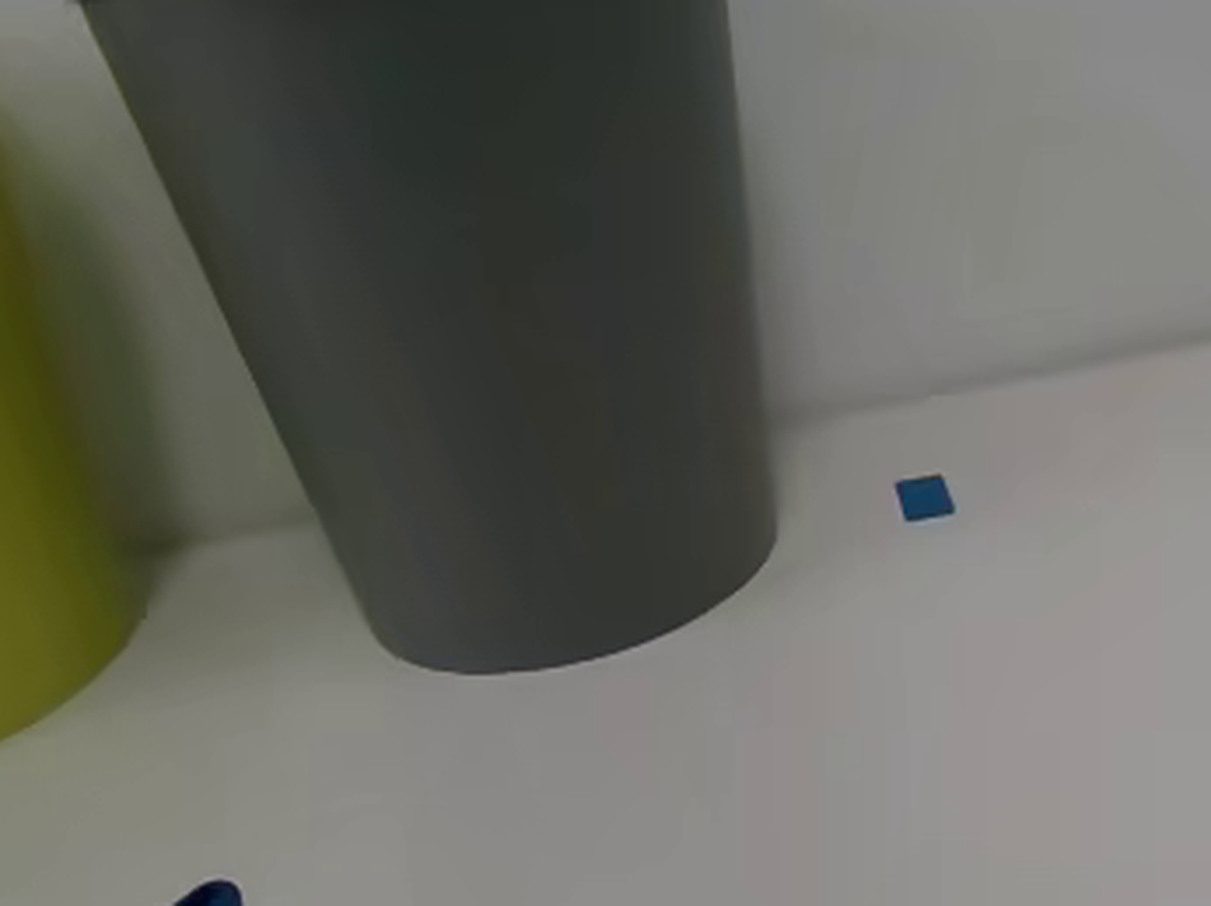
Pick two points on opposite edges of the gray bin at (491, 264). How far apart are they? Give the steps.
True span ≈ 16.3 cm
Edge pixels: (238, 340), (747, 243)
Apparent span = √((747 − 238)² + (340 − 243)²) = 518 px
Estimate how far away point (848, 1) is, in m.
0.547
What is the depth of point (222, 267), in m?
0.408
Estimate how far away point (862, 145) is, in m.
0.572
